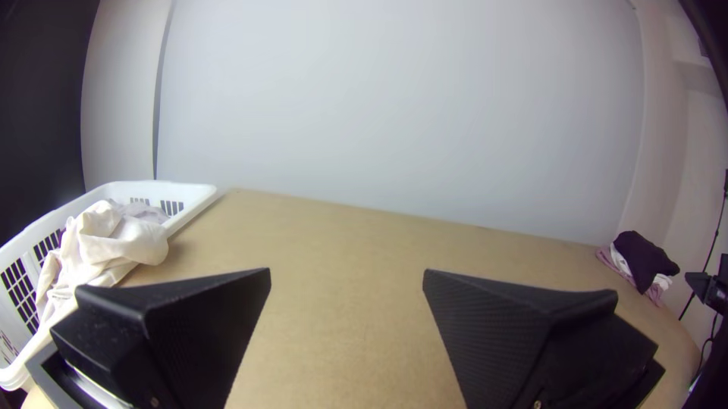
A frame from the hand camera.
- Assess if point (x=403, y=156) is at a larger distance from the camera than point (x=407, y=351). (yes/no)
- Yes.
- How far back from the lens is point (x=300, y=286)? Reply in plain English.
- The camera is 29.7 cm from point (x=300, y=286).
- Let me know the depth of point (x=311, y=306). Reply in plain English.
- Its depth is about 27.0 cm.
